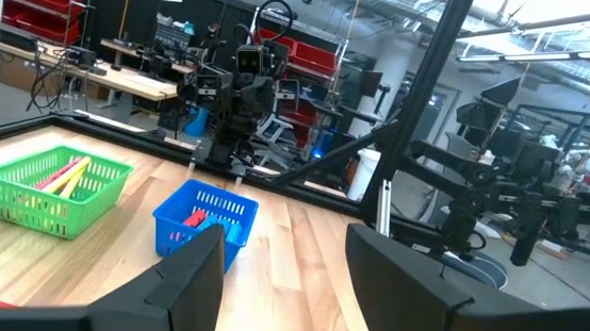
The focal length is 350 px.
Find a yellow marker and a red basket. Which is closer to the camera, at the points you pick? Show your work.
Yellow marker: pixel (80, 166), depth ≈ 48.0 cm
Red basket: pixel (39, 23), depth ≈ 465.5 cm
Comparison: 48.0 < 465.5
Answer: yellow marker
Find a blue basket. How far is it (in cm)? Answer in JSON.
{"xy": [196, 196], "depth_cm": 54.0}
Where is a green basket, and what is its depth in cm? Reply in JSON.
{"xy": [56, 215], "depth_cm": 37.9}
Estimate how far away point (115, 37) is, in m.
4.747
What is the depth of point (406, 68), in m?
4.426
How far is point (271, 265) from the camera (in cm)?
48.9
